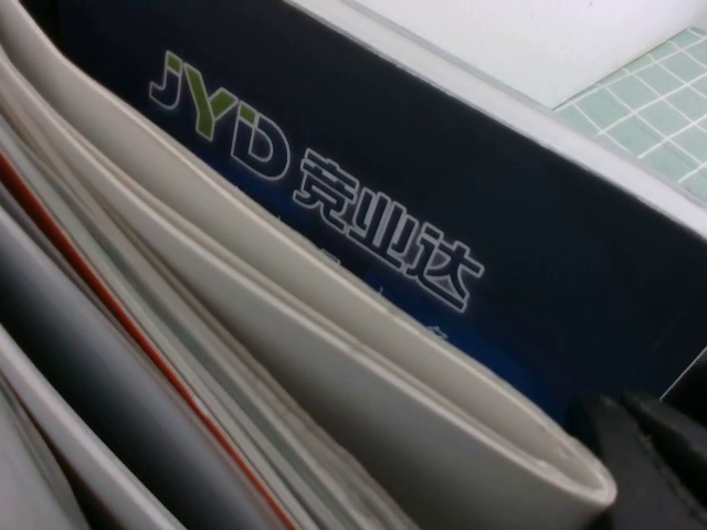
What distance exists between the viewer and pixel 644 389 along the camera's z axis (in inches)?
6.60

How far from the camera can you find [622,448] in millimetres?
92

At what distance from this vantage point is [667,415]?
0.102 m

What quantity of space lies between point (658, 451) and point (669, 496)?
1.5 centimetres

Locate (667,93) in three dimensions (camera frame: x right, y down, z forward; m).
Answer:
(0.353, -0.203, 0.768)

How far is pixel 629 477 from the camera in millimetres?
85

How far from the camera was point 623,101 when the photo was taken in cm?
74.5

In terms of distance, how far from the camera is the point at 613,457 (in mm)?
90

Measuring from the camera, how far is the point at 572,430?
0.355 feet

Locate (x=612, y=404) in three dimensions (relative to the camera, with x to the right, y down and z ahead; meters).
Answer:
(0.041, 0.021, 0.107)

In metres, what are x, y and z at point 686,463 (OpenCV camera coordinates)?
(0.044, 0.026, 0.091)

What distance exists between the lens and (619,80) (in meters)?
0.770

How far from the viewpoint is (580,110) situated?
2.363 feet
